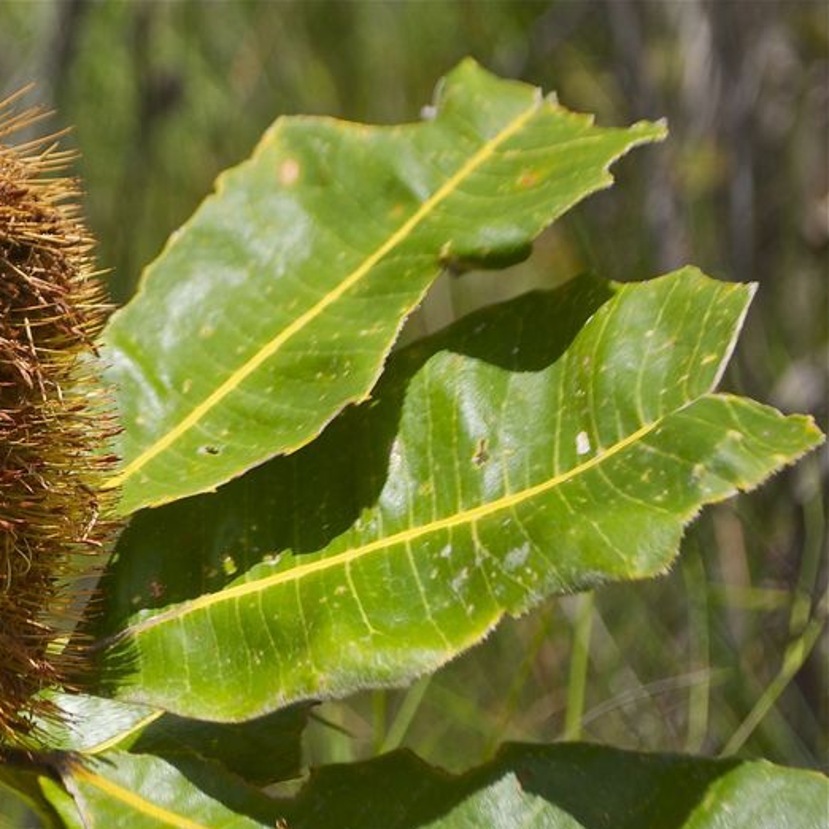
[INFO] the green leaf at (448, 499) z distance from camera (centimetres): 43
